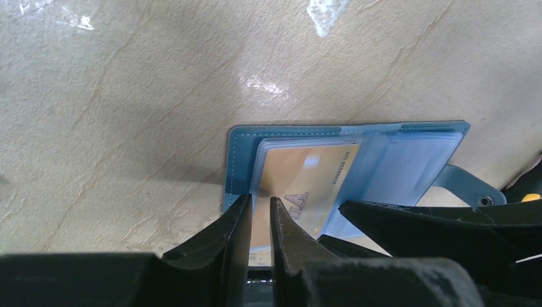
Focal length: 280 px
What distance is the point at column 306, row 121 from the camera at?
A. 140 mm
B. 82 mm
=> A
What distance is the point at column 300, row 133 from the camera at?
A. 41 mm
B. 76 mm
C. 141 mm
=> C
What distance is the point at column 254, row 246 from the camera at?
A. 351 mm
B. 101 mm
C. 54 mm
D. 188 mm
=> D
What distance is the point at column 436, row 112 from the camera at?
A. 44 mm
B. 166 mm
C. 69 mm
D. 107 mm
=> B
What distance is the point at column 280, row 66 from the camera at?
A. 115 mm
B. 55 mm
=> A
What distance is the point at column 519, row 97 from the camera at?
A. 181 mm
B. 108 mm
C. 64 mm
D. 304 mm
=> A
